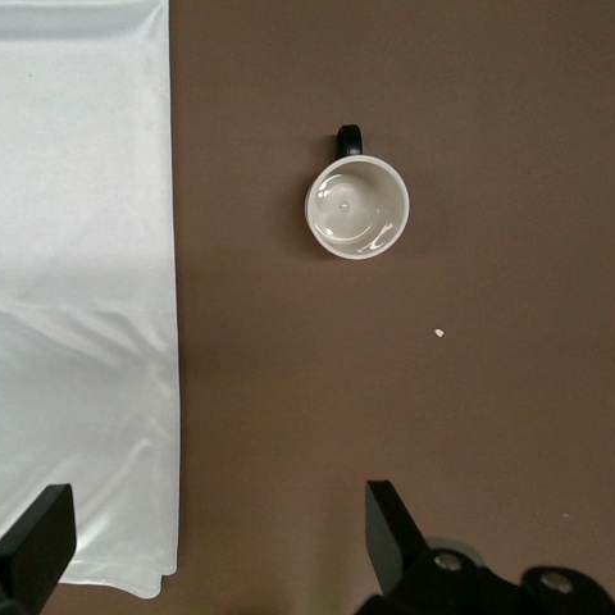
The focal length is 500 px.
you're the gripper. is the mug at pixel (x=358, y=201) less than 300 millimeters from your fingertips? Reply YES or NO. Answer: NO.
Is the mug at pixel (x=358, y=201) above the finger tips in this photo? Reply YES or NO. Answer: YES.
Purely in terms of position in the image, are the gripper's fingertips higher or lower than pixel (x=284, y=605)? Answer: Higher.
